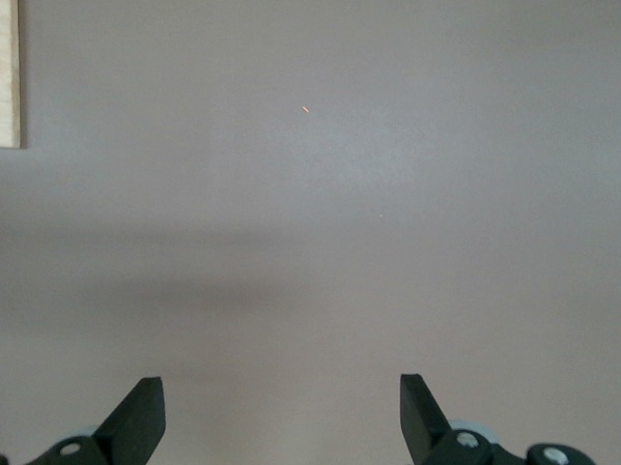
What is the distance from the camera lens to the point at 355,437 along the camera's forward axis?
0.660 meters

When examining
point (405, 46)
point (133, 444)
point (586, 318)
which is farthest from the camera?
point (586, 318)

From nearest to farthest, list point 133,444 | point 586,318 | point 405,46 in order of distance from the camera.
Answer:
point 133,444 < point 405,46 < point 586,318

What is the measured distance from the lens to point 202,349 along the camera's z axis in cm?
63.1

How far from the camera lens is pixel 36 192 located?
59.0 cm

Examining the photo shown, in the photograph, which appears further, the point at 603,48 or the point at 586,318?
the point at 586,318

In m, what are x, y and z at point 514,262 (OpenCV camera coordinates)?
(0.324, 0.048, 0.634)

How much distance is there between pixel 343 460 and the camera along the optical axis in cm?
66.5

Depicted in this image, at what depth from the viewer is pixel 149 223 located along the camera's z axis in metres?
0.603

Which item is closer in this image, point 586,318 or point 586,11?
point 586,11

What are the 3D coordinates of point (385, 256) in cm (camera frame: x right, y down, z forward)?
(11.6, 3.7, 62.4)

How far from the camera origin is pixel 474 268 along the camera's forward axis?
632mm

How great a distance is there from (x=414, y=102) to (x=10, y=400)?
30.79 inches

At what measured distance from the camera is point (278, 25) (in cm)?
57.6

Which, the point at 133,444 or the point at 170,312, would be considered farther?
the point at 170,312

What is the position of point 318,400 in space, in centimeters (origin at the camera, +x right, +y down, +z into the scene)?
(1.3, 27.4, 65.0)

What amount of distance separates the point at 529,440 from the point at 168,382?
612mm

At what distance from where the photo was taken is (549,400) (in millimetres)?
666

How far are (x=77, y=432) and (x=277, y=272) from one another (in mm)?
418

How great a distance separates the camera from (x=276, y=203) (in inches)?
23.92

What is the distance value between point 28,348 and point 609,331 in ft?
3.067

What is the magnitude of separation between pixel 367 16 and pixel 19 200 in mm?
580

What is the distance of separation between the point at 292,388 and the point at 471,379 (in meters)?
0.294
